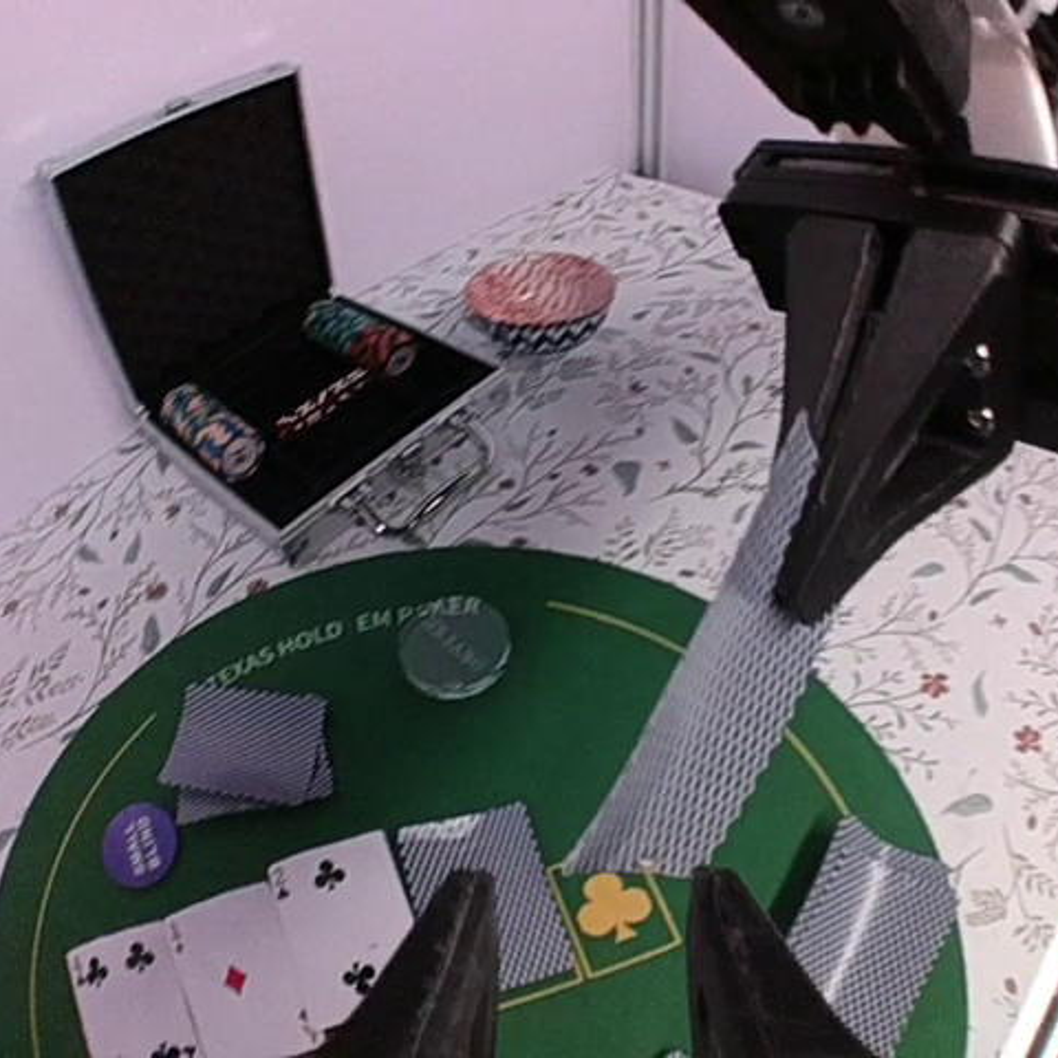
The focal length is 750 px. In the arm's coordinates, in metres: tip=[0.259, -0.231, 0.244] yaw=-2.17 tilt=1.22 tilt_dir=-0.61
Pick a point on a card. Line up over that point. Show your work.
Card: at (128, 997)
Going straight down, the gripper lands at: (590, 1038)
Gap right in the image ≈ -0.214 m
Gap up in the image ≈ -0.009 m (measured parallel to the ground, though from here the point appears above the landing spot)
Image right, in the arm's axes = (cos(yaw), sin(yaw)) = (cos(-2.17), sin(-2.17)) = (-0.564, -0.826)
Image up, in the arm's axes = (-sin(yaw), cos(yaw)) = (0.826, -0.564)
Move = gap right × image right + gap up × image up = -0.214 × (-0.564, -0.826) + (-0.009) × (0.826, -0.564) = (0.113, 0.182) m
Goal = tip + move = (0.259, -0.231) + (0.113, 0.182) = (0.372, -0.049) m
Length of the move = √(0.113² + 0.182²) = 0.214 m
Lined up already (within 0.02 m)? 0.214 ≥ 0.02, so no
